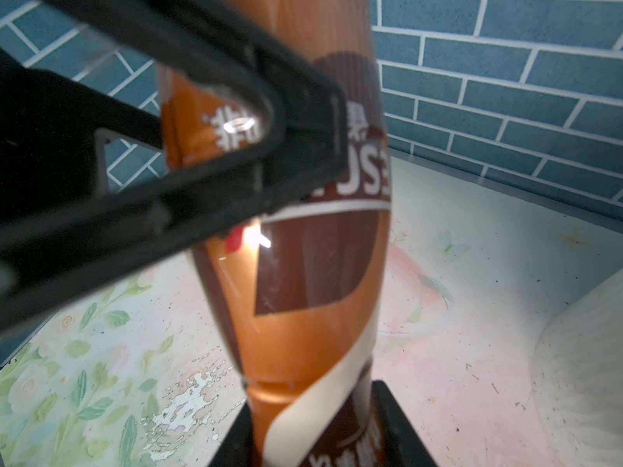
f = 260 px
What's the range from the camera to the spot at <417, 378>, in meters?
The depth is 0.306 meters.
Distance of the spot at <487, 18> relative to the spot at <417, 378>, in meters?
Close to 0.385 meters.
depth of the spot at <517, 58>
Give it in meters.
Around 0.301 meters.
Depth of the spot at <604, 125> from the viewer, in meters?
0.298 meters or so.
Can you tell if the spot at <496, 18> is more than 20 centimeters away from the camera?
yes
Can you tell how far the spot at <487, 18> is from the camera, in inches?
Somewhere near 11.4 inches.
